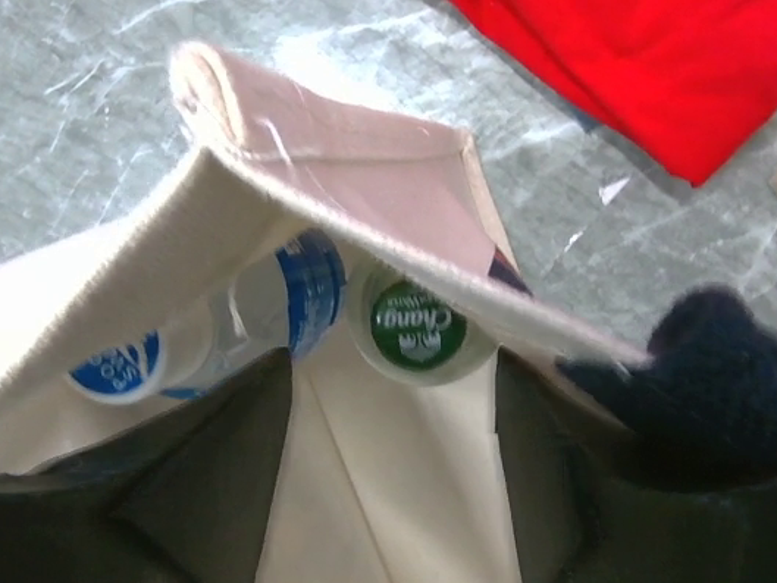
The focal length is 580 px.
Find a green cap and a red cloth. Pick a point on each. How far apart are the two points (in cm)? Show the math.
Green cap: pixel (417, 331), depth ≈ 17.3 cm
Red cloth: pixel (679, 43), depth ≈ 26.7 cm
Offset in the image plane ≈ 17.7 cm
Depth offset = 26.7 − 17.3 = 9.4 cm
Total distance = √(offset in the image plane² + depth offset²) = √(17.7² + 9.4²) = 20.0 cm
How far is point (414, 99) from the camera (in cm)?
32.2
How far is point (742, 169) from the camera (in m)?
0.311
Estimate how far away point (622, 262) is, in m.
0.320
